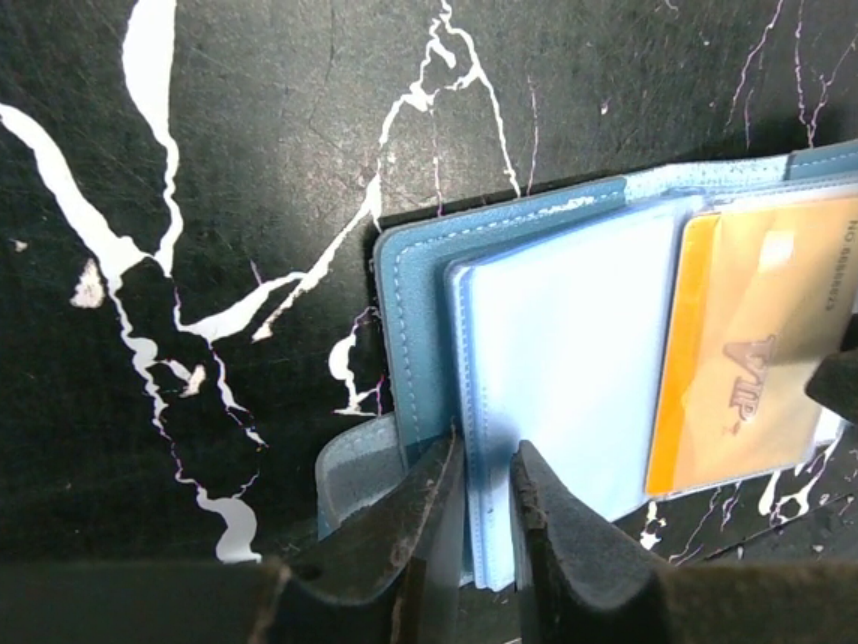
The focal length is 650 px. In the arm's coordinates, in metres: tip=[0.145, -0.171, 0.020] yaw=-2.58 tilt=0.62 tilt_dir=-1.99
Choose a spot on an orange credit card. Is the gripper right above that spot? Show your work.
Orange credit card: at (773, 261)
Where the gripper would land: (483, 444)
Error right in the picture ≈ 0.083 m
Error up in the picture ≈ 0.029 m
Picture right, in the arm's axes = (cos(yaw), sin(yaw)) = (cos(-2.58), sin(-2.58)) = (-0.846, -0.533)
Picture up, in the arm's axes = (-sin(yaw), cos(yaw)) = (0.533, -0.846)
Move = error right × picture right + error up × picture up = 0.083 × (-0.846, -0.533) + 0.029 × (0.533, -0.846) = (-0.055, -0.069) m
New position = tip + move = (0.145, -0.171) + (-0.055, -0.069) = (0.090, -0.240) m
Distance to move = √((-0.055)² + (-0.069)²) = 0.088 m
Lined up (within 0.02 m)? 0.088 ≥ 0.02, so no
